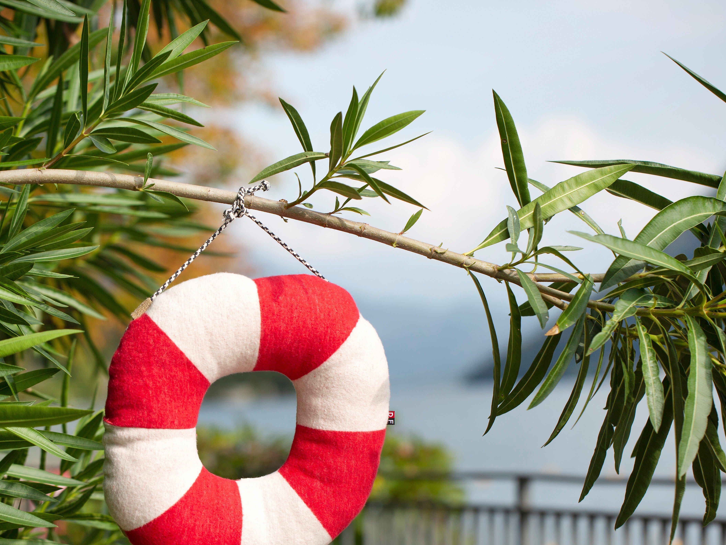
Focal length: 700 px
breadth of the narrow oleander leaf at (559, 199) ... 1.7cm
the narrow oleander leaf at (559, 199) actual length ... 12.6cm
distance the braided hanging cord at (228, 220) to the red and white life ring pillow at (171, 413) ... 13.9cm
